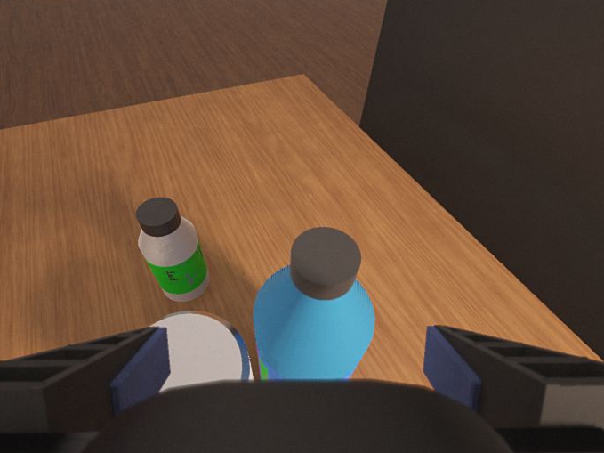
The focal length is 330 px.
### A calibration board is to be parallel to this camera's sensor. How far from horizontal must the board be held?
40 degrees

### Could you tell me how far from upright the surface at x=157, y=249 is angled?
26 degrees

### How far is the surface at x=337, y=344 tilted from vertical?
30 degrees

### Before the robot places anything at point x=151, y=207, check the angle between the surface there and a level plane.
0 degrees

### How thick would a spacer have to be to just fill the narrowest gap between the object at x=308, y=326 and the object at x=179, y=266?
4 inches

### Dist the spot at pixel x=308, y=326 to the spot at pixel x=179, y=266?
6 inches

